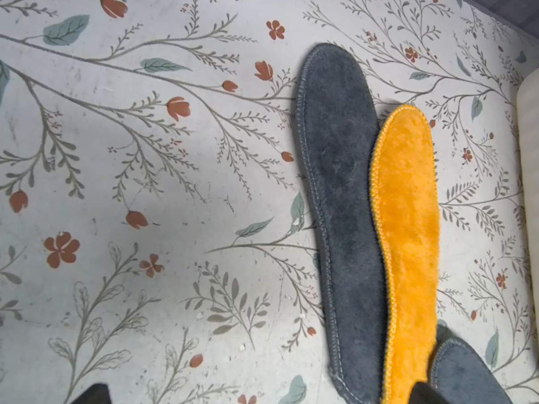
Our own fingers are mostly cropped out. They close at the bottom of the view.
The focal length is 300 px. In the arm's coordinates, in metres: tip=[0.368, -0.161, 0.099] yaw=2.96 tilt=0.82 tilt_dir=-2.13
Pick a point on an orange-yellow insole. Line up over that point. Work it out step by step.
Orange-yellow insole: pixel (405, 212)
Where the gripper would land: (204, 364)
Error right in the picture ≈ 0.149 m
Error up in the picture ≈ 0.097 m
Picture right, in the arm's axes = (cos(yaw), sin(yaw)) = (cos(2.96), sin(2.96)) = (-0.984, 0.181)
Picture up, in the arm's axes = (-sin(yaw), cos(yaw)) = (-0.181, -0.984)
Move = error right × picture right + error up × picture up = 0.149 × (-0.984, 0.181) + 0.097 × (-0.181, -0.984) = (-0.164, -0.068) m
Goal = tip + move = (0.368, -0.161) + (-0.164, -0.068) = (0.204, -0.229) m
Length of the move = √((-0.164)² + (-0.068)²) = 0.178 m
Lined up already (within 0.02 m)? 0.178 ≥ 0.02, so no
